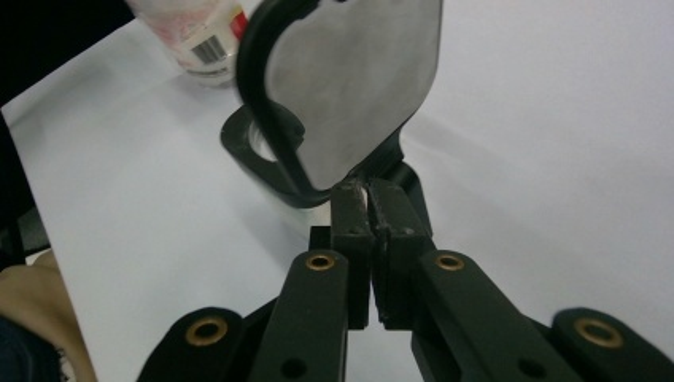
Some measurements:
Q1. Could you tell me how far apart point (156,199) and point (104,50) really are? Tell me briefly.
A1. Point (104,50) lies at a distance from point (156,199) of about 308 millimeters.

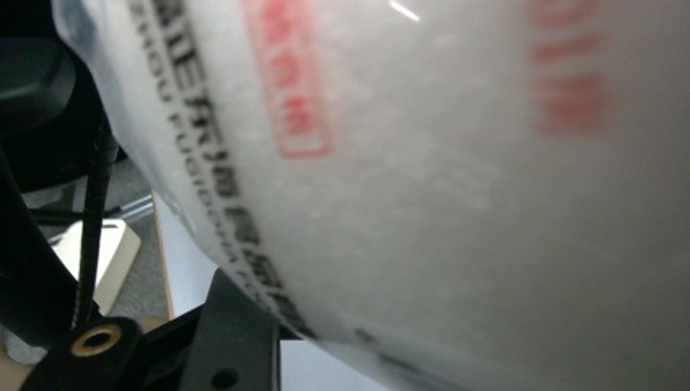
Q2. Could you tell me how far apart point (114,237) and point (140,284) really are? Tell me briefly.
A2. Point (140,284) lies at a distance from point (114,237) of about 158 millimeters.

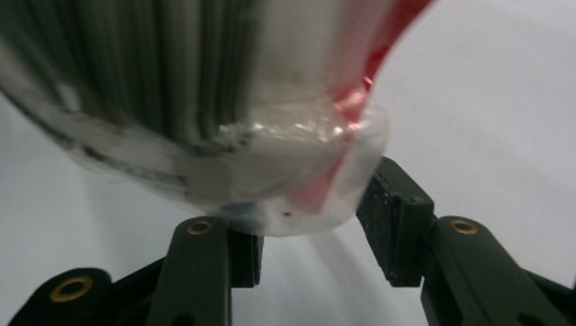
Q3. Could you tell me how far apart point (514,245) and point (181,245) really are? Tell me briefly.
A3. Point (181,245) lies at a distance from point (514,245) of about 131 millimeters.

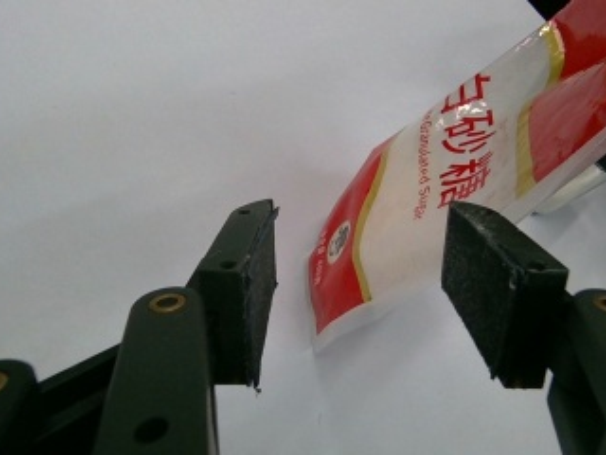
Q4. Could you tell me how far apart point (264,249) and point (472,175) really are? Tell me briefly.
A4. Point (472,175) lies at a distance from point (264,249) of about 90 millimeters.

